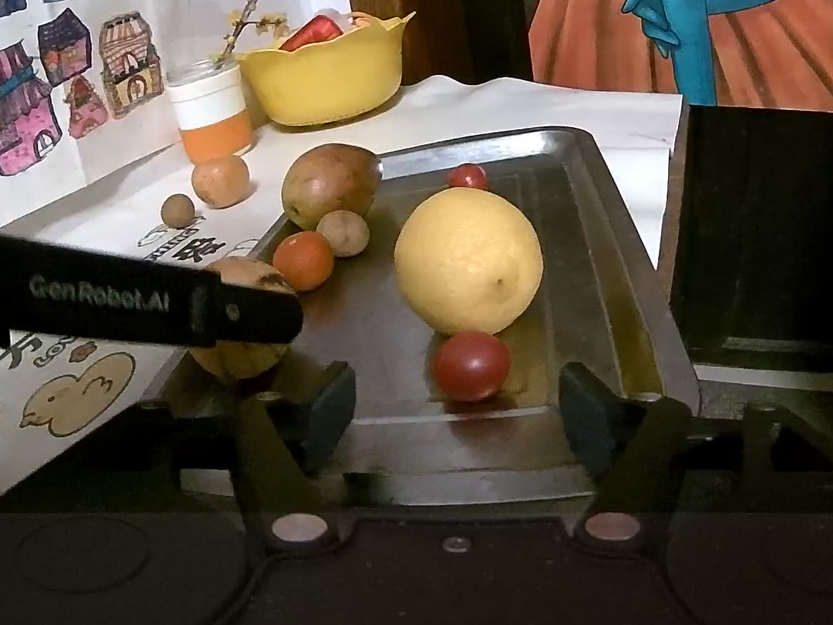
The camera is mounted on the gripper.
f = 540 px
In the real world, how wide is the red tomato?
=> 1.0 in
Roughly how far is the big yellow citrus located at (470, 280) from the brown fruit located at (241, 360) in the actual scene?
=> 3.7 in
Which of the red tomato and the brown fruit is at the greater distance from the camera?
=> the brown fruit
